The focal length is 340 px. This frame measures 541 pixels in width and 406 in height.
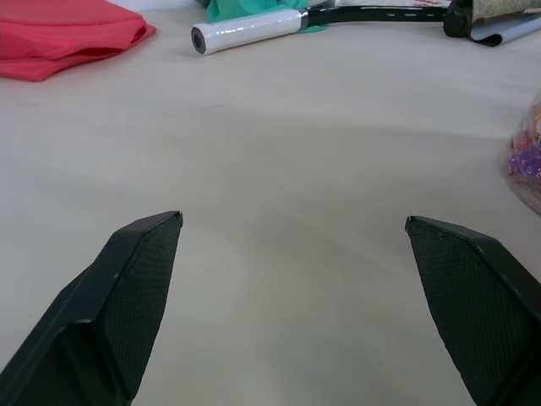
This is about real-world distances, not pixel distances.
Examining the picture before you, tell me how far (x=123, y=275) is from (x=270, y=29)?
17.04 inches

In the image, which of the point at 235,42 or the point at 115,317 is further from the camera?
the point at 235,42

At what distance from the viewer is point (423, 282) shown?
0.093 meters

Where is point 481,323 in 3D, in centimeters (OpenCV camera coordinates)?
(4.3, 2.4, 6.7)

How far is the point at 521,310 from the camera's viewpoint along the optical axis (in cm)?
5.8

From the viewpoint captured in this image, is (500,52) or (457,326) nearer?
(457,326)

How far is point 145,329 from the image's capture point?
0.073m

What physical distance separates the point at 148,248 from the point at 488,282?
7.1 centimetres

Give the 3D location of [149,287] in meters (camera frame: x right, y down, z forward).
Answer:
(-0.027, 0.018, 0.074)

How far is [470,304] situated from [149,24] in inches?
21.89

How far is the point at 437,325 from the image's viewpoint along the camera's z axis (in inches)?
3.31

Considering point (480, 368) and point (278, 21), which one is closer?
point (480, 368)

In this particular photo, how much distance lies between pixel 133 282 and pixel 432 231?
7.4 cm

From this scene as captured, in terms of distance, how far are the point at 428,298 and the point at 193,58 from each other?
405 millimetres

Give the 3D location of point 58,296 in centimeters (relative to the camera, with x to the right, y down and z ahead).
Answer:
(-3.9, 1.7, 6.0)

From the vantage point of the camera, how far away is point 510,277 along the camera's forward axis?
6.3 centimetres

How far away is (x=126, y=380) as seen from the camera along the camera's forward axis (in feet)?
0.211

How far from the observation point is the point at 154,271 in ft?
0.254

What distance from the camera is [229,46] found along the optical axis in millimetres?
420

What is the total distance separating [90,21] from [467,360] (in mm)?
493

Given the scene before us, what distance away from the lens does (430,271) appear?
0.088m
